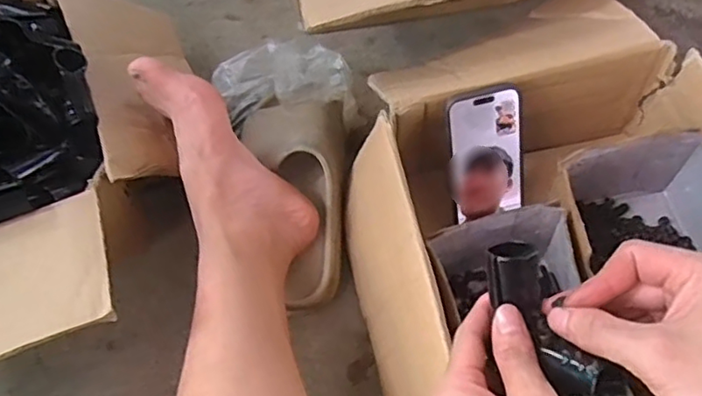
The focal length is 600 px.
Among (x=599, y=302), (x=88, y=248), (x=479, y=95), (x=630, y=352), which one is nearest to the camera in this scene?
(x=630, y=352)

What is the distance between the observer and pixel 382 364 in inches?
21.30

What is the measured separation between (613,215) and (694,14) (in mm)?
332

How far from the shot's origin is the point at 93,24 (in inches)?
24.65

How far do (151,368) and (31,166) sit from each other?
213 mm

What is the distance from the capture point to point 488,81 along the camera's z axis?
21.80 inches

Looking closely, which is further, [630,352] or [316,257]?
[316,257]

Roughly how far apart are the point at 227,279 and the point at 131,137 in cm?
17.3

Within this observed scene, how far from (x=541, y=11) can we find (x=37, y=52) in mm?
512

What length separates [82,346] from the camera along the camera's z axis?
588 millimetres

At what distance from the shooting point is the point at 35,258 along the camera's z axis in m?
0.47

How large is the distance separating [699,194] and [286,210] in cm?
38.6

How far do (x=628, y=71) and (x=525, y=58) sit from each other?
0.326 feet

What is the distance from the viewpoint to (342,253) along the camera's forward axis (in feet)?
1.94

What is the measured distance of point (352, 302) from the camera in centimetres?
59.3

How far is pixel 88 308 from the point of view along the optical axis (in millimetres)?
431

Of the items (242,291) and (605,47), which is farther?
(605,47)

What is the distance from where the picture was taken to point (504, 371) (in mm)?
336

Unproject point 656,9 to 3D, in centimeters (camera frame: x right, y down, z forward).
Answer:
(38.9, -24.0, 76.7)

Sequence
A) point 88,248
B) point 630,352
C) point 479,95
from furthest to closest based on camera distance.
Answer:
point 479,95
point 88,248
point 630,352

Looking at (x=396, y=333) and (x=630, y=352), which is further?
(x=396, y=333)

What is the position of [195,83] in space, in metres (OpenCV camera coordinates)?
(-0.139, -0.102, 0.538)

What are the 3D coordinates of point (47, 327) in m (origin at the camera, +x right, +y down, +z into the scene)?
(-0.217, 0.092, 0.430)
